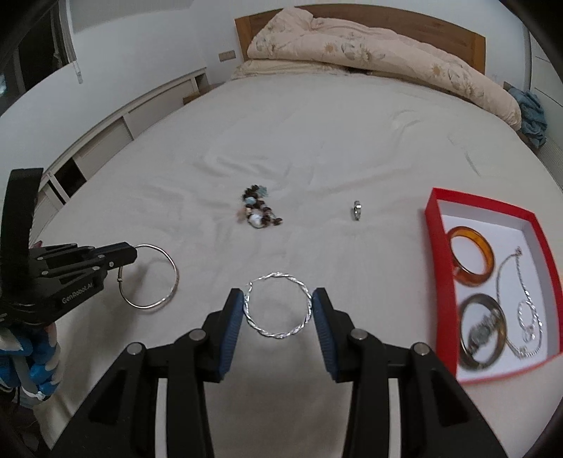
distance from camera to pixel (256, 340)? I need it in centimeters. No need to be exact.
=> Somewhere near 16 centimeters.
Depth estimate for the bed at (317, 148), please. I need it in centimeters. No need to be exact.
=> Somewhere near 34 centimeters.
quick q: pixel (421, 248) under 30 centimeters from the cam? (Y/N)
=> Y
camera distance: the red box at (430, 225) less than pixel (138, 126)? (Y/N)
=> Y
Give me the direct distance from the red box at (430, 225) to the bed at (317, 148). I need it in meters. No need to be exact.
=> Approximately 0.22 meters.
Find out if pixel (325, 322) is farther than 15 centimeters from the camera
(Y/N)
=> N
